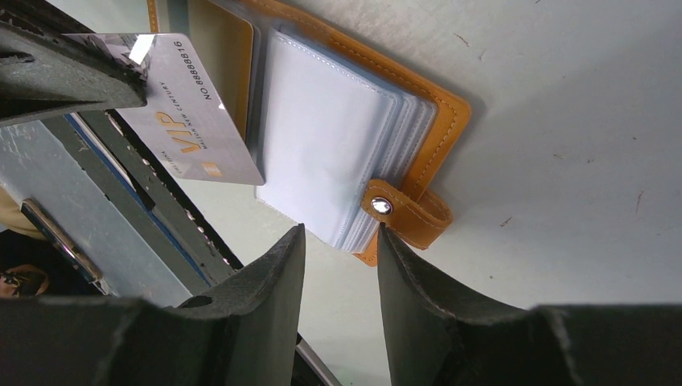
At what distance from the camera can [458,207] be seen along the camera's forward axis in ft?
0.47

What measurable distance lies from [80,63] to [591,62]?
0.530 feet

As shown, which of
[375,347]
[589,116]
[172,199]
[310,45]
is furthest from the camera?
[172,199]

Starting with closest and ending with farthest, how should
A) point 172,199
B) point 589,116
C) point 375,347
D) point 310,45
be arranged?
1. point 589,116
2. point 310,45
3. point 375,347
4. point 172,199

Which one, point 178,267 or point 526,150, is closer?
point 526,150

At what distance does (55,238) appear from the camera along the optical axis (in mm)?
556

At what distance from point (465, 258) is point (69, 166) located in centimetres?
40.1

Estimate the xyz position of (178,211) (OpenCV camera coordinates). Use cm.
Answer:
(-13.7, 1.6, 28.6)

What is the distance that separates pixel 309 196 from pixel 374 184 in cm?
4.0

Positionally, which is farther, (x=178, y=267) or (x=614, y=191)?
(x=178, y=267)

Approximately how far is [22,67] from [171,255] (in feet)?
0.81

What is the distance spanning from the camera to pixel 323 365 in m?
0.31

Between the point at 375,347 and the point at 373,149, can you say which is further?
the point at 375,347

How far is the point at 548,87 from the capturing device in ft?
0.34

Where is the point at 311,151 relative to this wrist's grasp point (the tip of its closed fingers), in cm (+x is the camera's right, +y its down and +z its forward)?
(-1.2, -3.5, -0.1)

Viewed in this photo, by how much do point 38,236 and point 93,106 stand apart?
736mm

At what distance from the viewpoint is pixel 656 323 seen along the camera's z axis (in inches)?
1.25

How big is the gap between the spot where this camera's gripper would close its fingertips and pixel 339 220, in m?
0.01

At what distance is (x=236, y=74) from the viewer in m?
0.15

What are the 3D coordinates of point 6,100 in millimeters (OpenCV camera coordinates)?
(-135, -37, 137)

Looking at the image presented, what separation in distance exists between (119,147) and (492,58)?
0.28 metres

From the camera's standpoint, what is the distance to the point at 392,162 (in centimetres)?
13.4

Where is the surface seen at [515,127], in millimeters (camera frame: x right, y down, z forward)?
(57, -22, 114)

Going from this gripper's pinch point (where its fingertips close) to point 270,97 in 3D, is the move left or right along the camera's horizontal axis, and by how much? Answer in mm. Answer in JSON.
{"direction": "left", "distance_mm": 29}

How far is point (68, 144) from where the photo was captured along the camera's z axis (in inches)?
12.68

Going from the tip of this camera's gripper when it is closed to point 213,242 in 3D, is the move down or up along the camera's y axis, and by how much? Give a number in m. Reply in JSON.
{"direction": "down", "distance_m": 0.024}

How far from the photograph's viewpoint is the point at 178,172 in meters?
0.18
